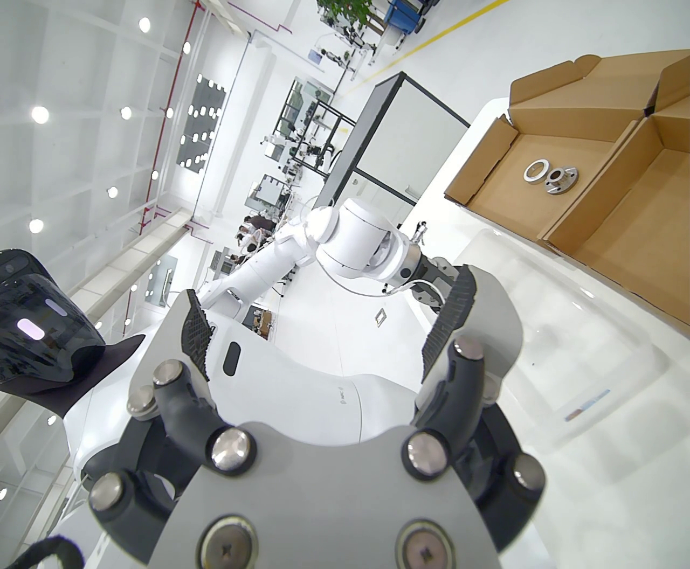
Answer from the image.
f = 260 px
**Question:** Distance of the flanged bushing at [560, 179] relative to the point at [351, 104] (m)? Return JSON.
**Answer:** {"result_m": 5.166}

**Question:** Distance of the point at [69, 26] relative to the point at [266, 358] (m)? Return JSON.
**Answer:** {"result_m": 4.583}

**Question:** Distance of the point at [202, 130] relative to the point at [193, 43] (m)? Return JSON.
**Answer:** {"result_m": 1.463}

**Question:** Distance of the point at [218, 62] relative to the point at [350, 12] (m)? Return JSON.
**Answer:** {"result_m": 2.636}

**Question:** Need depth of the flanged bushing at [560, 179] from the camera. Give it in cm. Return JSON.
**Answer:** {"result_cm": 42.7}

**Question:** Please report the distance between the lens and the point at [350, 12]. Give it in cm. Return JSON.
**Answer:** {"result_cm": 420.8}

